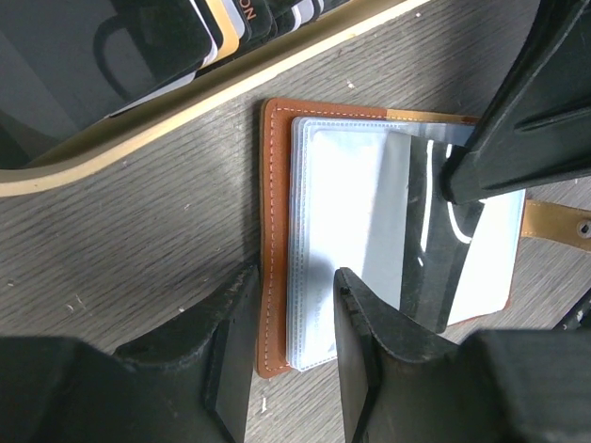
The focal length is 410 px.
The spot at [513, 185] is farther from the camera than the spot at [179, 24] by 0.07 m.
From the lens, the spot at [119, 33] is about 0.08 m away.
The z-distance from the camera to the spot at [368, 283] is 0.17 m.
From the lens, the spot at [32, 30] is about 0.08 m away.
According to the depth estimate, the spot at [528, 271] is 0.25 m from the camera.
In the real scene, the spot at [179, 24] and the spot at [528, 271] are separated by 0.24 m, point to point.
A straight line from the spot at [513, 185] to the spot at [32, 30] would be 0.16 m long.
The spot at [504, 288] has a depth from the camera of 0.22 m.
